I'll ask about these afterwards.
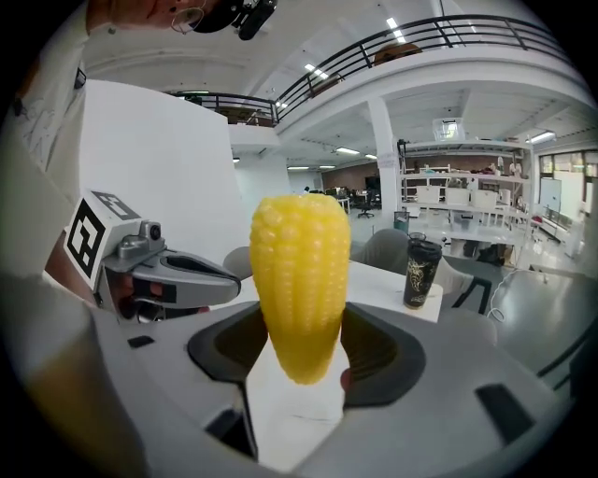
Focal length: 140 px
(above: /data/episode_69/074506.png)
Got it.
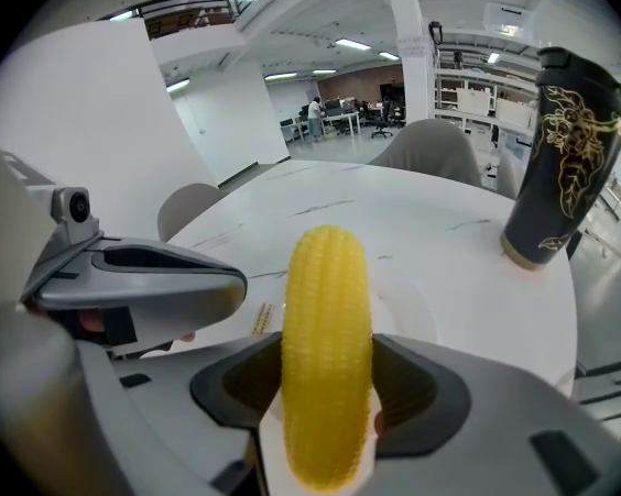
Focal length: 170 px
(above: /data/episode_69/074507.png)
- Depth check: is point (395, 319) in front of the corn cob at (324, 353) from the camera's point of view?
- No.
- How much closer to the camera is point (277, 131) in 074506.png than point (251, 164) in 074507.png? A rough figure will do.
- 1.0m.
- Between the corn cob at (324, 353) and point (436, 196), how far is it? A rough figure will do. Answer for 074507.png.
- Approx. 0.3m.
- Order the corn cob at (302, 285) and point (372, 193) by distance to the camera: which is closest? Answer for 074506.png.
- The corn cob at (302, 285).
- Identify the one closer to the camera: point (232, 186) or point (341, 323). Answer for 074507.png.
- Point (341, 323).
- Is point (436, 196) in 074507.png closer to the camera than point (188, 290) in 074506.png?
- No.
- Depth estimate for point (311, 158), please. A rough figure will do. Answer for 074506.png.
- Approx. 5.0m.
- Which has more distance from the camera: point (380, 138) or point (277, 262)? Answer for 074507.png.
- Point (380, 138).
